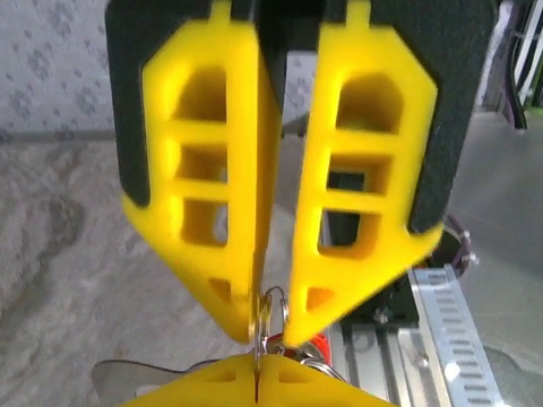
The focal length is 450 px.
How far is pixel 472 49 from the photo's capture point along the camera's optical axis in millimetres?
69

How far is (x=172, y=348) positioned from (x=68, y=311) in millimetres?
120

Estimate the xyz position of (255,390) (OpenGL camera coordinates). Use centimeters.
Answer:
(-0.3, -3.1, -7.3)

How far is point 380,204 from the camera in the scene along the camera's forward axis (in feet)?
0.25

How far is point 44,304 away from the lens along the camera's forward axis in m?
0.43

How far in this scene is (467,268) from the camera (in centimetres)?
45.7

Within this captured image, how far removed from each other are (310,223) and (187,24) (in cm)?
3.9

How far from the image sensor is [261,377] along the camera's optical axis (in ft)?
0.26

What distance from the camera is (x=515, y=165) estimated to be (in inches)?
23.22

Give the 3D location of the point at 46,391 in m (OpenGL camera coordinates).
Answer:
(-0.192, -0.161, -0.362)

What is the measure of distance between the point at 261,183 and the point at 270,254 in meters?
0.40

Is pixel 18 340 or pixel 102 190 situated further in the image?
pixel 102 190

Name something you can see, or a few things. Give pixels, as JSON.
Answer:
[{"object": "small silvery keyring", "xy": [265, 309]}, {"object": "flat silver key blade", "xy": [131, 379]}]

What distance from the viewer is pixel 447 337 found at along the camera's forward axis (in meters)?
0.40

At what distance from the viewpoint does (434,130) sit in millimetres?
73

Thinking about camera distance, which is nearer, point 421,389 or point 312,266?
point 312,266

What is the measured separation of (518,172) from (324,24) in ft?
1.95

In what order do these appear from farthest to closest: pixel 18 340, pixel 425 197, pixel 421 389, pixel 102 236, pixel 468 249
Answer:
1. pixel 102 236
2. pixel 468 249
3. pixel 18 340
4. pixel 421 389
5. pixel 425 197
